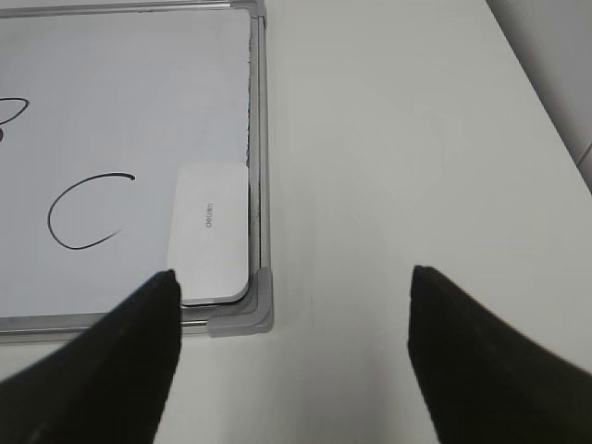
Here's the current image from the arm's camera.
Q: Which is at a greater distance from the camera, the point at (497, 367) or the point at (378, 24)?
A: point at (378, 24)
Q: Using depth, how far is the point at (513, 309) from the point at (80, 95) in mm? A rough figure will do. Just the number.
A: 473
Q: Estimate the distance from the camera to the point at (80, 95). Answer in mm. A rough figure will do. Just the number.
A: 499
Q: The point at (115, 388): less than 170 mm from camera?
A: yes
Q: From the camera's viewpoint, is the point at (513, 309) closer in than the point at (466, 94)?
A: yes
Q: How far away from the viewer does the point at (349, 357) sit in mm? A rough figure will do. Just the number.
A: 333
